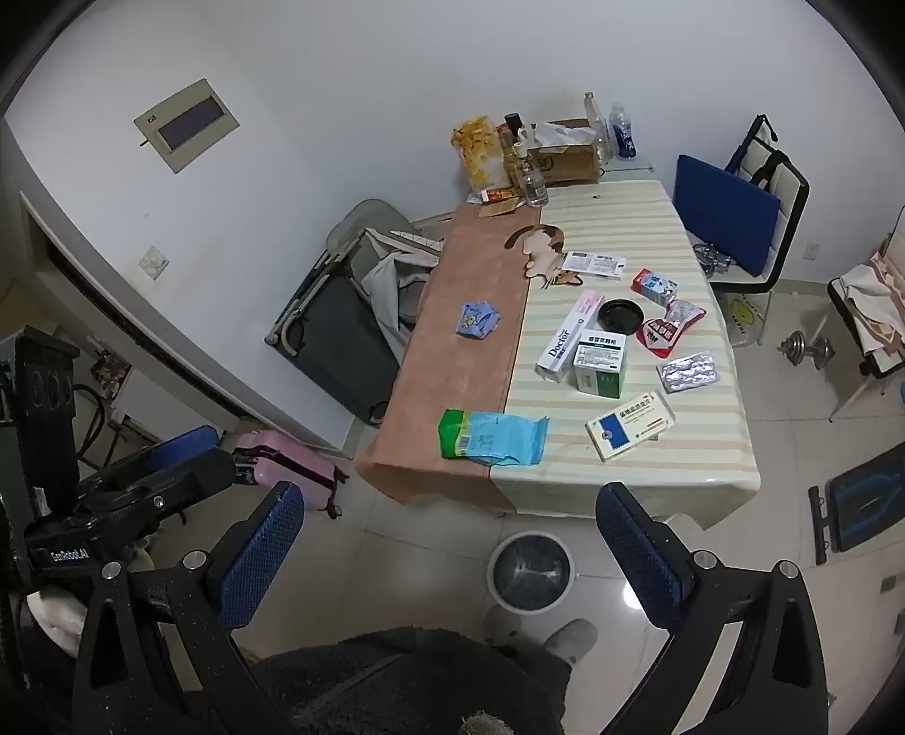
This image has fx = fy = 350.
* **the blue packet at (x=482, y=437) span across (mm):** 91
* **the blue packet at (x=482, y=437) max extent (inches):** 7.1
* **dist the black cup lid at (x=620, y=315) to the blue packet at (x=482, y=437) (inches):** 14.4
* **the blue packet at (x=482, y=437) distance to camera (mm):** 572
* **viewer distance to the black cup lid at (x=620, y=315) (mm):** 622
